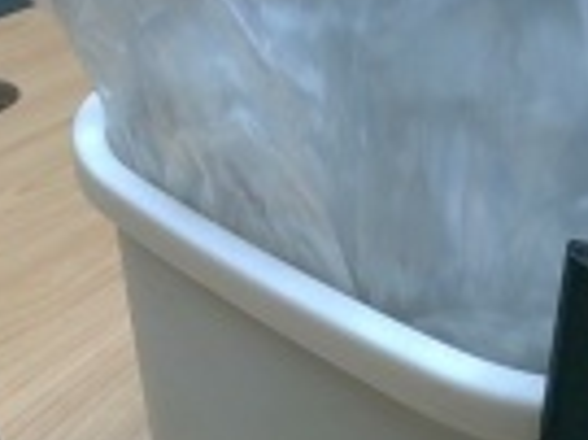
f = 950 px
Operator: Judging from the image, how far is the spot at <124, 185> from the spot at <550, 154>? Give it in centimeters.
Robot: around 6.6 cm
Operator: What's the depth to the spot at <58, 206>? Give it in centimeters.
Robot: around 43.0 cm
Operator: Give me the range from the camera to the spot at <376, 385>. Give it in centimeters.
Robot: around 11.5 cm
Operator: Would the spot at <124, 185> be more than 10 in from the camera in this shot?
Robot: no
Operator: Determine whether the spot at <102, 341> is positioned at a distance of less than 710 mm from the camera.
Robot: yes
